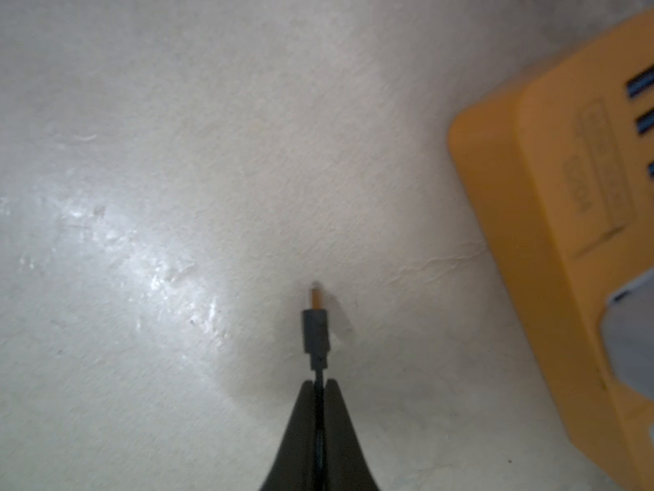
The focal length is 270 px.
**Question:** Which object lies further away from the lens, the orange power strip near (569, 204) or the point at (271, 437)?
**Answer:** The point at (271, 437)

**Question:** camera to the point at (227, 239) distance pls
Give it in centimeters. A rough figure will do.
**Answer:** 9 centimeters

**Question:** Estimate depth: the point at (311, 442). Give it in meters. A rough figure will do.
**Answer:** 0.07 meters

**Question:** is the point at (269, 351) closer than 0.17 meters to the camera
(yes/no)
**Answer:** Yes

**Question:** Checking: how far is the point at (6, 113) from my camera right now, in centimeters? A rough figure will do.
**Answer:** 8 centimeters

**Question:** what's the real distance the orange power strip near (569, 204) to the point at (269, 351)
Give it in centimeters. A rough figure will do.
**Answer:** 11 centimeters

